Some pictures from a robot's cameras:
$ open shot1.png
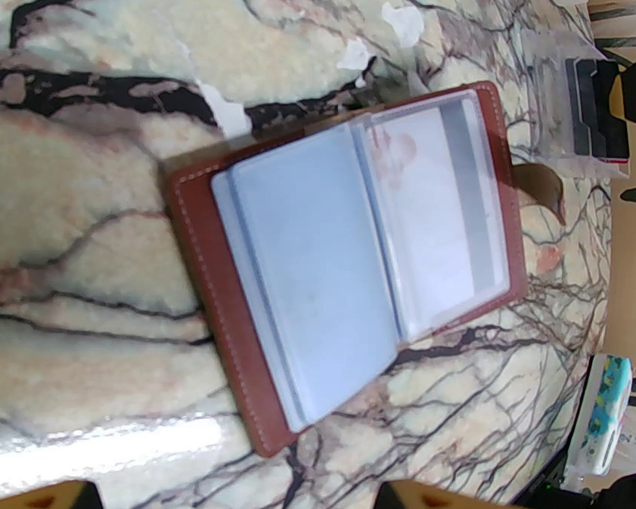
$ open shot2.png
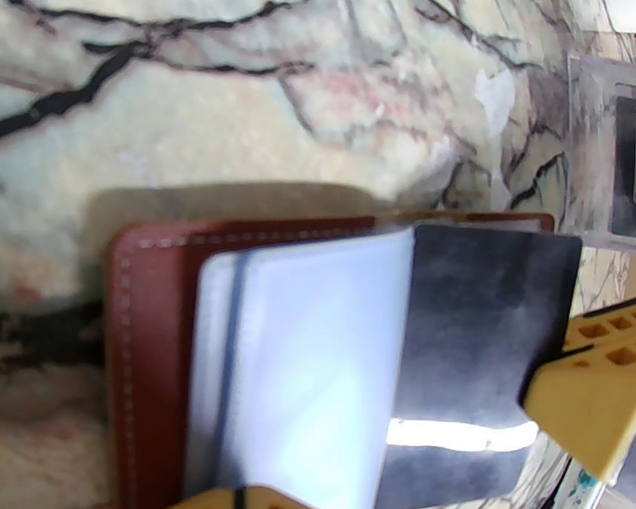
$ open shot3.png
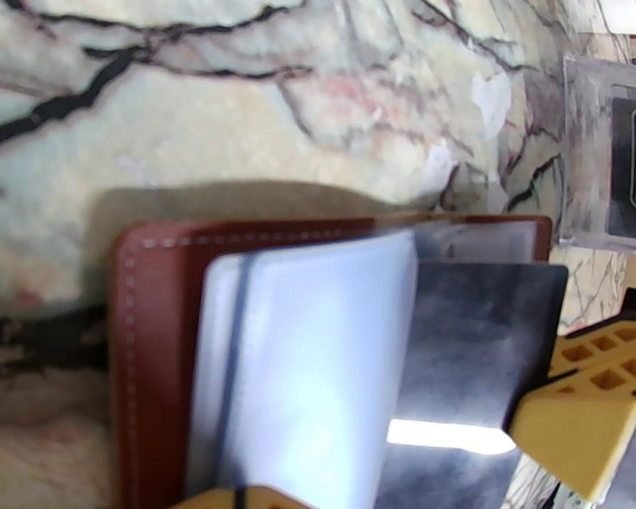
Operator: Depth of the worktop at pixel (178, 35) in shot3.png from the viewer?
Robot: 75 mm.
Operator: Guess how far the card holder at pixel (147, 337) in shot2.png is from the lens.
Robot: 74 mm.
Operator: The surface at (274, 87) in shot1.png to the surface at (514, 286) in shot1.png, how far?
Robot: 131 mm.
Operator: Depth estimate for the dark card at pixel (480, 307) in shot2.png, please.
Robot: 123 mm.
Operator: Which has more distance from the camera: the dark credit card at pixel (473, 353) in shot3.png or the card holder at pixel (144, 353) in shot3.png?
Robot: The dark credit card.
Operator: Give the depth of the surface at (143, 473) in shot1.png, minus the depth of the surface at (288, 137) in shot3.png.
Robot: 43 mm.
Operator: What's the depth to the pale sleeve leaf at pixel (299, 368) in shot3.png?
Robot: 89 mm.
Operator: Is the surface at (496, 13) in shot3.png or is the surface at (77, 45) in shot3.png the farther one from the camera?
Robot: The surface at (496, 13) in shot3.png.
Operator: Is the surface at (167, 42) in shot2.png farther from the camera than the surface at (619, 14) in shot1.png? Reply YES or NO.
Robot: NO.
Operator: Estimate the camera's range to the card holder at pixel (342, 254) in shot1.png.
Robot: 180 mm.
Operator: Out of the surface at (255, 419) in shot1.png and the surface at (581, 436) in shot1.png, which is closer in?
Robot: The surface at (255, 419) in shot1.png.
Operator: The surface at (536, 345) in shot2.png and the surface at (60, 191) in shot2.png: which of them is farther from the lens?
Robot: The surface at (536, 345) in shot2.png.
